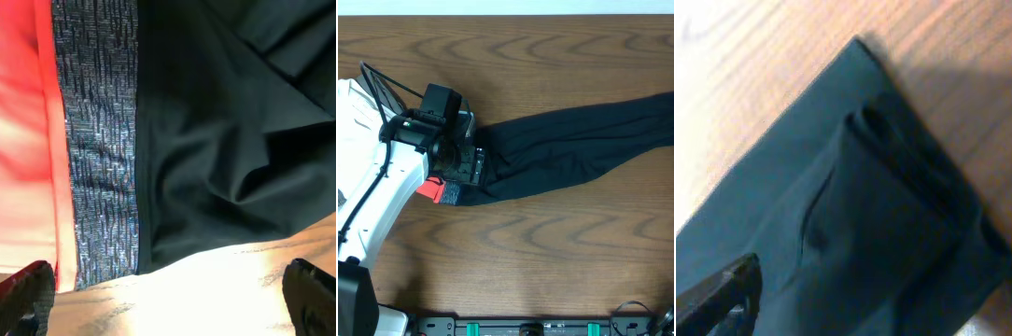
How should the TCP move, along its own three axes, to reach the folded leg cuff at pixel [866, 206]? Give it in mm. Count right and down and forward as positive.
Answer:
(-7, -4, 37)
